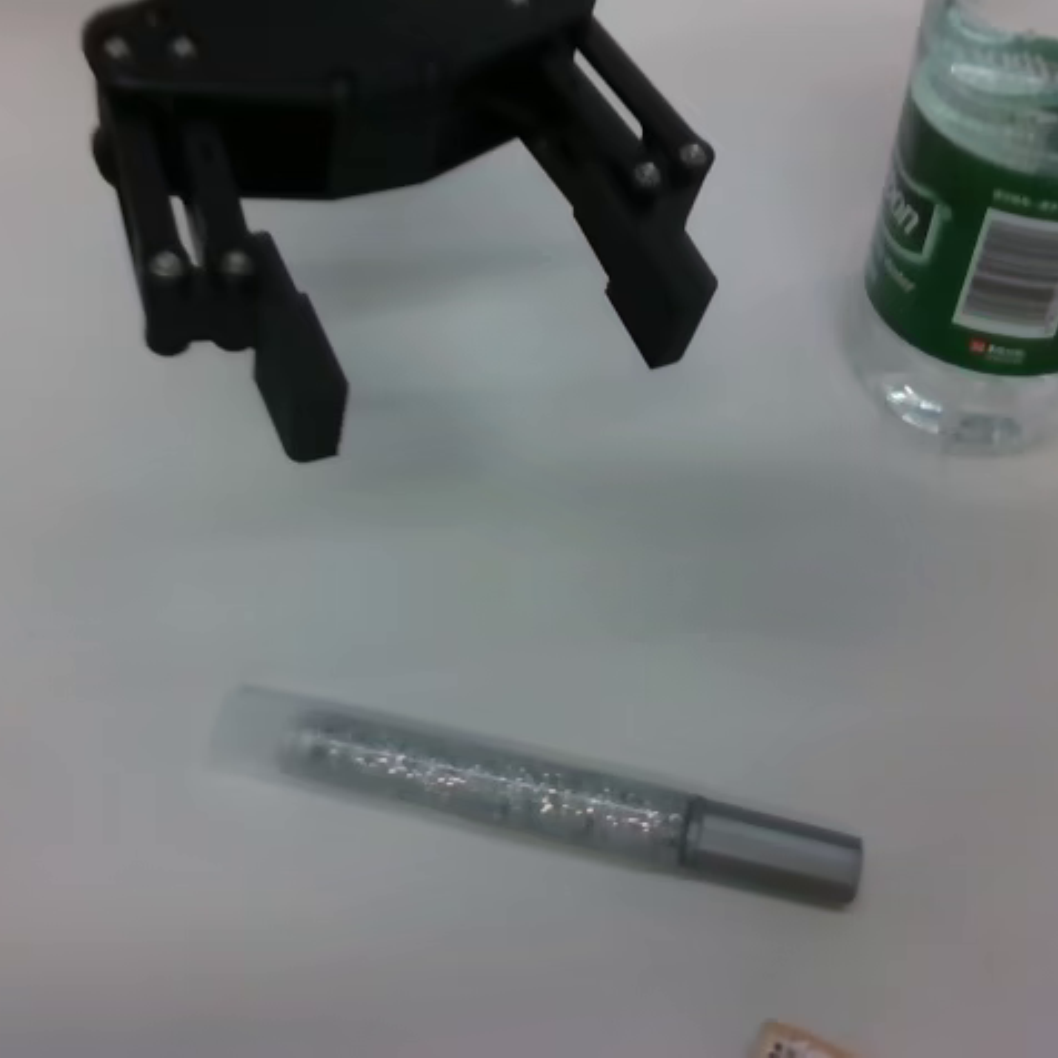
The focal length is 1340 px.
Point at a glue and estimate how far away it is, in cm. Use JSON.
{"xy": [547, 794], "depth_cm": 26.0}
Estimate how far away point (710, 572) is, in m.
0.303
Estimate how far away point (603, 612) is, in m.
0.298
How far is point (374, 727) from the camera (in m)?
0.272
